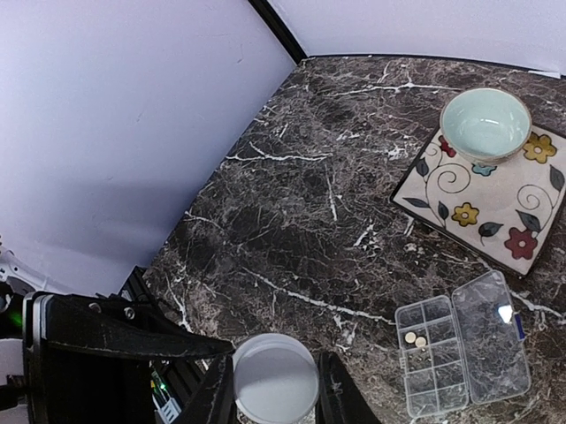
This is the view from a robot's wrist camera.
depth to pixel column 262, row 112 - 0.720 meters
farther from viewpoint pixel column 237, row 210 vs pixel column 31, row 296 - pixel column 237, row 210
straight-line distance pixel column 114, row 41 to pixel column 272, row 299 - 0.596 meters
closest between pixel column 346, row 149 and pixel column 129, row 122 - pixel column 346, row 149
pixel column 114, row 41 depth - 0.509 meters
